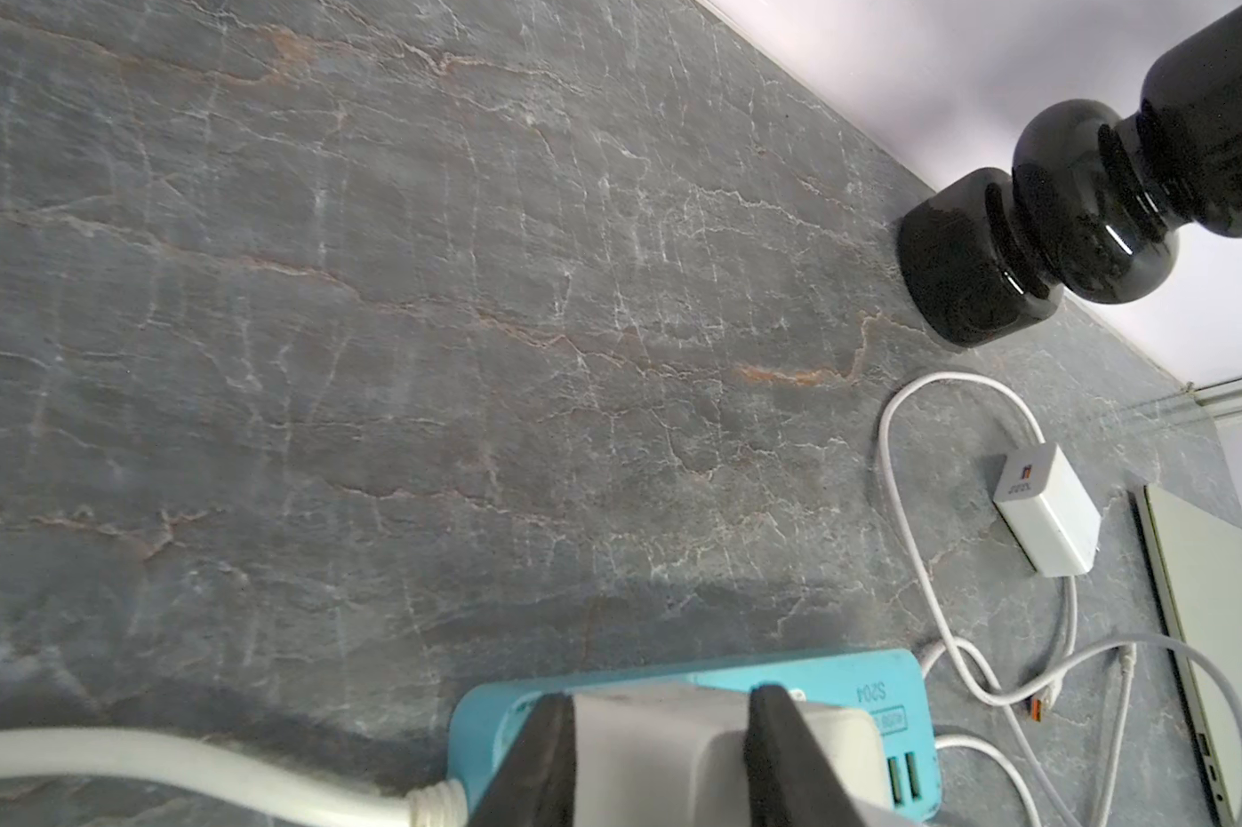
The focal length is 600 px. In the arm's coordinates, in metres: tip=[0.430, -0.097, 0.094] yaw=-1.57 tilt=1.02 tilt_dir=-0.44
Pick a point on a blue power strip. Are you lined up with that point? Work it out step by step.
Blue power strip: pixel (873, 682)
Spot straight below the gripper: (646, 723)
Offset right in the picture ≈ 0.118 m
Offset up in the picture ≈ 0.002 m
Picture right, in the arm's axes = (cos(yaw), sin(yaw)) = (cos(-1.57), sin(-1.57)) = (0.001, -1.000)
Picture up, in the arm's axes = (-sin(yaw), cos(yaw)) = (1.000, 0.001)
Move = offset right · picture right + offset up · picture up = 0.118 · (0.001, -1.000) + 0.002 · (1.000, 0.001) = (0.002, -0.118) m
Goal = tip + move = (0.430, -0.097) + (0.002, -0.118) = (0.432, -0.215) m
Length of the move = √(0.002² + (-0.118)²) = 0.118 m
Lined up (within 0.02 m)? 0.118 ≥ 0.02, so no
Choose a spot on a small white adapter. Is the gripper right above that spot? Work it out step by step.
Small white adapter: pixel (1045, 504)
Spot straight below the gripper: (646, 723)
Offset right in the picture ≈ 0.294 m
Offset up in the picture ≈ 0.079 m
Picture right, in the arm's axes = (cos(yaw), sin(yaw)) = (cos(-1.57), sin(-1.57)) = (0.001, -1.000)
Picture up, in the arm's axes = (-sin(yaw), cos(yaw)) = (1.000, 0.001)
Move = offset right · picture right + offset up · picture up = 0.294 · (0.001, -1.000) + 0.079 · (1.000, 0.001) = (0.079, -0.294) m
Goal = tip + move = (0.430, -0.097) + (0.079, -0.294) = (0.509, -0.391) m
Length of the move = √(0.079² + (-0.294)²) = 0.304 m
Lined up (within 0.02 m)? 0.304 ≥ 0.02, so no
